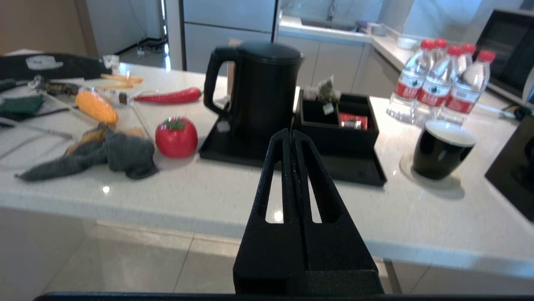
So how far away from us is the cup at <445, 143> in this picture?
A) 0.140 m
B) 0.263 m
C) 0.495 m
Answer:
C)
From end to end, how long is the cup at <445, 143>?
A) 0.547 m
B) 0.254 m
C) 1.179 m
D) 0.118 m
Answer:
D)
